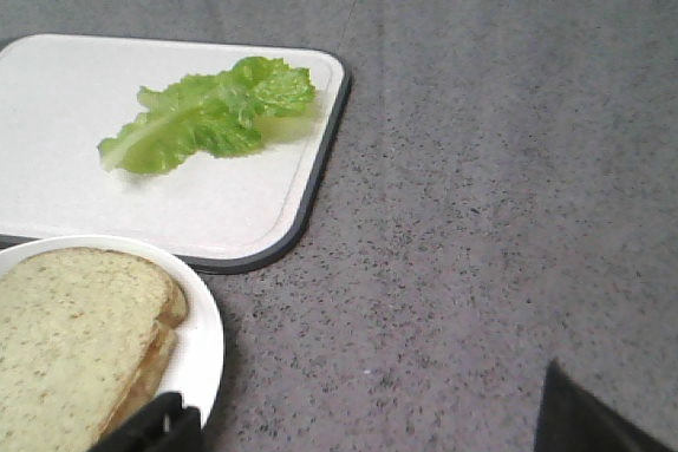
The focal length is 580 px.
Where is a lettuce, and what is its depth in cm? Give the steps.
Pixel: (204, 112)
Edges: (98, 146), (313, 87)
Size in pixels = sqrt((313 - 98)**2 + (146 - 87)**2) = 223 px
Real size ~ 15.0 cm
Depth = focal length * real size / size in pixels = 580 * 15.0 / 223 = 39.0 cm
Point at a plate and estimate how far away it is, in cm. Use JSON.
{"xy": [194, 371], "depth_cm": 28.0}
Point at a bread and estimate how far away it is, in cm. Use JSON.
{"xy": [78, 336], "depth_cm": 26.6}
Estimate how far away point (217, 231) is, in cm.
35.5
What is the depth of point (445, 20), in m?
0.529
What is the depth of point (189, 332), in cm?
29.3
